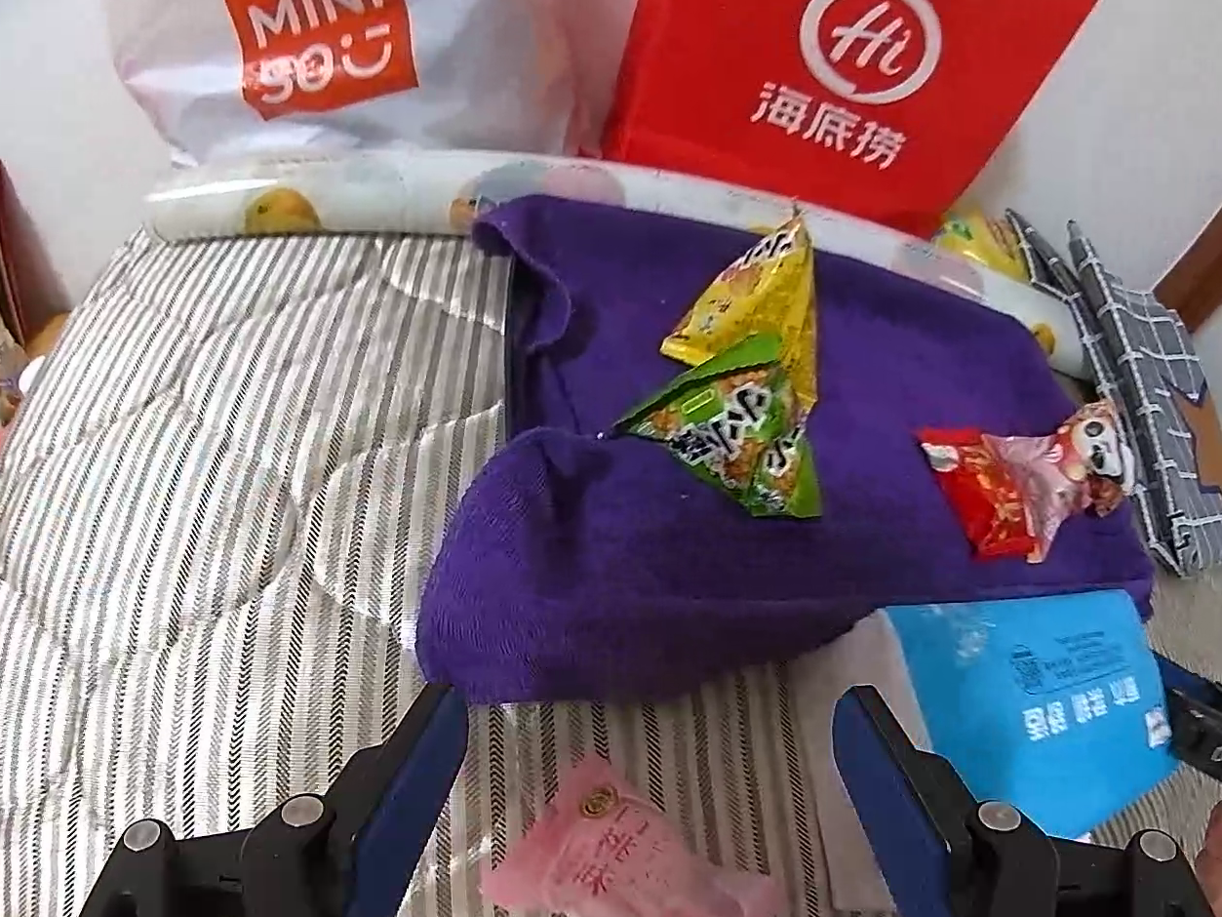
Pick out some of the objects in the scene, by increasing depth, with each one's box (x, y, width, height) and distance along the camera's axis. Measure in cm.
purple towel: [417, 197, 735, 505]; 18.8 cm
green snack bag: [617, 334, 204, 184]; 19.5 cm
yellow snack bag: [660, 211, 156, 205]; 23.3 cm
red snack packet: [920, 401, 215, 162]; 24.9 cm
yellow snack bag: [932, 206, 98, 77]; 37.1 cm

